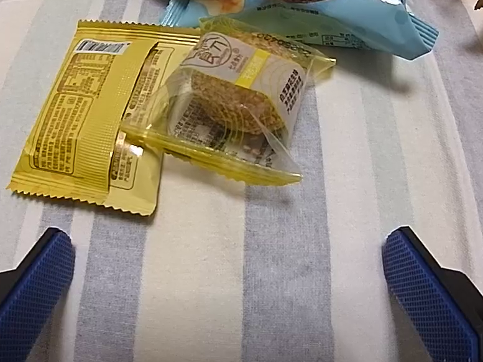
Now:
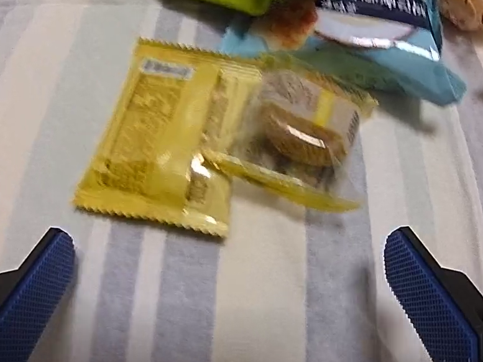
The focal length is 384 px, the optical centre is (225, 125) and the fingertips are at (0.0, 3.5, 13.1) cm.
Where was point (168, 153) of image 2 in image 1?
[92, 131]
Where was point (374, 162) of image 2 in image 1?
[333, 128]
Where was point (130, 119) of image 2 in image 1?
[60, 101]
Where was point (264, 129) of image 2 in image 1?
[195, 98]
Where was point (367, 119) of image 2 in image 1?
[324, 80]
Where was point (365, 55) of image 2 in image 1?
[311, 7]
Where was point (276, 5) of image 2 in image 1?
out of view
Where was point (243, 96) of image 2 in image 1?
[175, 66]
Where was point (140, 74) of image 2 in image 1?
[74, 55]
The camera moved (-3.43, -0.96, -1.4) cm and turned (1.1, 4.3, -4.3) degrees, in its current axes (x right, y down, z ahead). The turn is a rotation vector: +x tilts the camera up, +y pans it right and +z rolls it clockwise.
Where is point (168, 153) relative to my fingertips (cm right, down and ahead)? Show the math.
Match in image 1: (92, 131)
Lens distortion: small
With the camera's turn undone = (92, 131) rotated by (-1.1, -4.3, 4.3) degrees = (58, 127)
Parallax in x = 58 − 168 = -110 px
Pixels from centre = 58 − 225 = -167 px
Depth = (focal length × move right − pixels from centre × move ahead) / parallax = (384 × (-3.43) − (-167) × (-1.4)) / (-110) = (-1317.12 − 233.8) / (-110) = -1550.92 / (-110) = 14.1 cm
Right of the camera = (x − centre x) × depth / focal length = (168 − 225) × 14.1 / 384 = -2.1 cm
Down from the camera = (y − centre y) × depth / focal length = (153 − 125) × 14.1 / 384 = 1.0 cm
Offset = (right, down, depth) − fingertips = (-2.1, 1.0, 14.1) − (0.0, 3.5, 13.1) = (-2.1, -2.5, 1.0) cm
Is that point where the fingertips would close? no
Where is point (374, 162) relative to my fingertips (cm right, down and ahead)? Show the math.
Match in image 1: (333, 128)
Lens distortion: too large to triangulate
Depth by eye ≈ 15.2 cm
Right of the camera ≈ 6.2 cm
Down from the camera ≈ 1.5 cm
Offset = (right, down, depth) − fingertips = (6.2, 1.5, 15.2) − (0.0, 3.5, 13.1) = (6.2, -2.0, 2.1) cm
Is that point where the fingertips would close? no
